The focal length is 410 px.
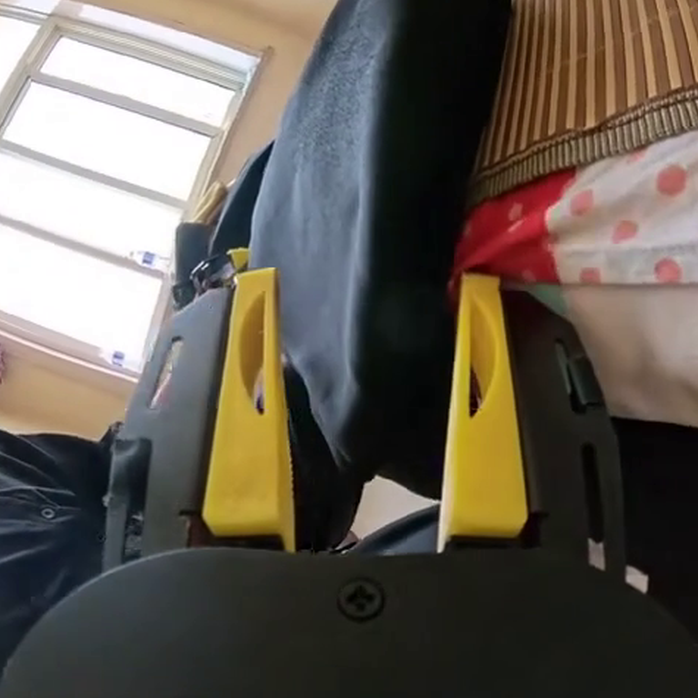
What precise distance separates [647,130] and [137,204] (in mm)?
2547

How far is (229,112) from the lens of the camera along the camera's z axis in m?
2.152

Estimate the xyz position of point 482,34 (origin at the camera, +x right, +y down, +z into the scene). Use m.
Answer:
(0.078, -0.179, 0.184)

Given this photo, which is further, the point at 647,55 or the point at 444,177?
the point at 444,177

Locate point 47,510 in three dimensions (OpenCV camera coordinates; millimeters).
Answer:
(-367, 212, 417)

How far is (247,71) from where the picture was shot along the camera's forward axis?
2.136m

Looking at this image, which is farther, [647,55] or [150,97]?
[150,97]

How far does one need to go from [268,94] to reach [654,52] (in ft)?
8.056

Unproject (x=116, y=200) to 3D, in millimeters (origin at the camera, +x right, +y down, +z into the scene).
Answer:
(-1380, -823, 2094)

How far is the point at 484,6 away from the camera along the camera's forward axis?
0.176 m

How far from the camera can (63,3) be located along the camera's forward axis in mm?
1634

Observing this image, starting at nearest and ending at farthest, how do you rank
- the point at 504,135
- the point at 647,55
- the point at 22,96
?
1. the point at 647,55
2. the point at 504,135
3. the point at 22,96

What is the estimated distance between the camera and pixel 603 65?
0.419 feet

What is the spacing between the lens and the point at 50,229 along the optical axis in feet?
6.521

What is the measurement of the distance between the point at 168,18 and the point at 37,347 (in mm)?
2063

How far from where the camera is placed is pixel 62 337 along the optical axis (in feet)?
6.645

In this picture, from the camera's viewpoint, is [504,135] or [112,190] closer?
[504,135]

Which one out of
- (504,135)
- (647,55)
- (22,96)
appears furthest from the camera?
(22,96)

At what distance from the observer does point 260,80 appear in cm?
203.8

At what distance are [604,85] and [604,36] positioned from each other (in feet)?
0.103

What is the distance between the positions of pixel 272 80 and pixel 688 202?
2.543 metres

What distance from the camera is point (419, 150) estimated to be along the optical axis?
189mm

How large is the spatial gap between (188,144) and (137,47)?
80.2 centimetres
